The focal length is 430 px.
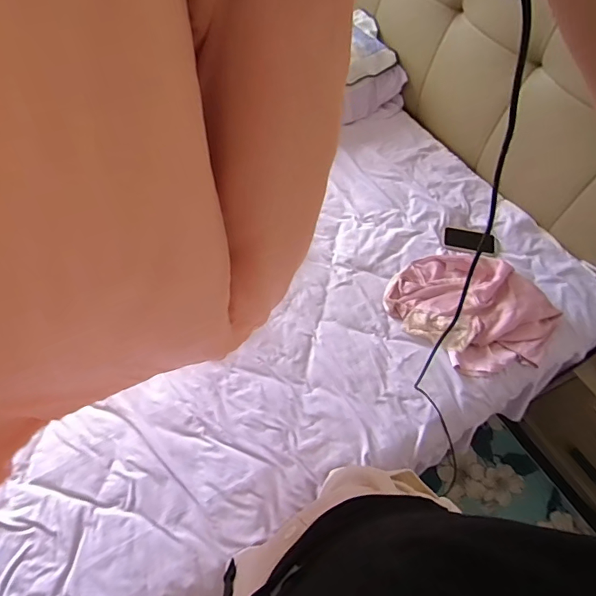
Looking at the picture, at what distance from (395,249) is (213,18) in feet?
3.28

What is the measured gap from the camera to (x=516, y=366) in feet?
3.46

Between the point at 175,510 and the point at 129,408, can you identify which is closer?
the point at 175,510

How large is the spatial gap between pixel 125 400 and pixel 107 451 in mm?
110

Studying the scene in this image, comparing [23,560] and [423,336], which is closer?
[23,560]

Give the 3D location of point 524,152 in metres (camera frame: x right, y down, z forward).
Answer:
(0.601, -0.387, 1.129)

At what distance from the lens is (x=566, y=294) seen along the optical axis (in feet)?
3.83

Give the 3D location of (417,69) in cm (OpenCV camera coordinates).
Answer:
(39.3, -75.1, 139.8)

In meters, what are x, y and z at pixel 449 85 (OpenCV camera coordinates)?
(0.465, -0.652, 1.308)

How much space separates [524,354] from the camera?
1.03 m

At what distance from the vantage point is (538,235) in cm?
123.9

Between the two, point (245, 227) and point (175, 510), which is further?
point (175, 510)

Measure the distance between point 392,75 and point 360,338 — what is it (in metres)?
0.91

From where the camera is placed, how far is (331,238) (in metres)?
1.22

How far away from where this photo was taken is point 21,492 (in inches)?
33.37

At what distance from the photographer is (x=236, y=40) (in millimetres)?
293

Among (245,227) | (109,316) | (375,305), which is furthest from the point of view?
(375,305)

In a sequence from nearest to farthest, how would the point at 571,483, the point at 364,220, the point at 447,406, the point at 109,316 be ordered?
the point at 109,316, the point at 447,406, the point at 364,220, the point at 571,483

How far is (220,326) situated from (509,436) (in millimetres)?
1346

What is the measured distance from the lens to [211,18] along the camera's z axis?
11.20 inches

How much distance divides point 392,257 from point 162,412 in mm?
713

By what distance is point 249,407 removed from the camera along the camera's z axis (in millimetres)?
953

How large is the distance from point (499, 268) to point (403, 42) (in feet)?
2.72
